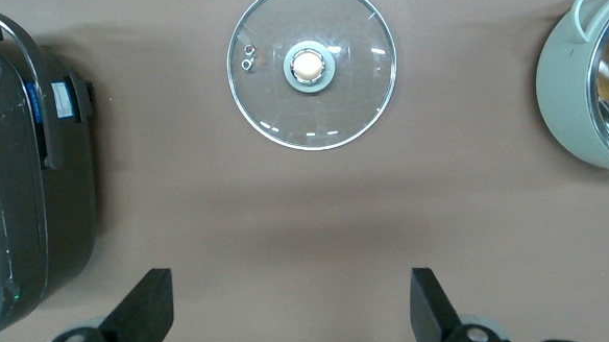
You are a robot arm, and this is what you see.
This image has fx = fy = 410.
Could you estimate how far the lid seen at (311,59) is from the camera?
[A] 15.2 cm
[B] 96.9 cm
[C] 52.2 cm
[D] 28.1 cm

[C] 52.2 cm

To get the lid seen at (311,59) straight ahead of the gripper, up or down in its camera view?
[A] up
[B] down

[A] up

